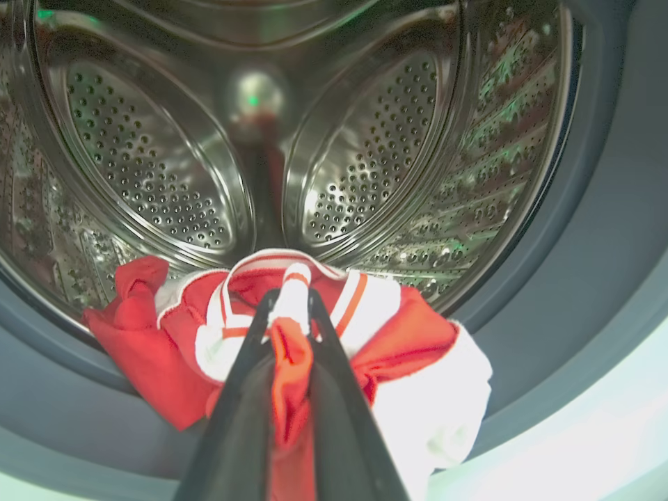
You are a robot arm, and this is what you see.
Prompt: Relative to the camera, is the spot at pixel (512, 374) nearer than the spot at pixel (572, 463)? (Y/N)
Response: Y

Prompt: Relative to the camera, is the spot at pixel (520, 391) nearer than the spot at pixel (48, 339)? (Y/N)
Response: Y

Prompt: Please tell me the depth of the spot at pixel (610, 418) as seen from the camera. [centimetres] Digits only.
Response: 16.7

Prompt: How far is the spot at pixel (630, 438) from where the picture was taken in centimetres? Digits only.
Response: 17.7

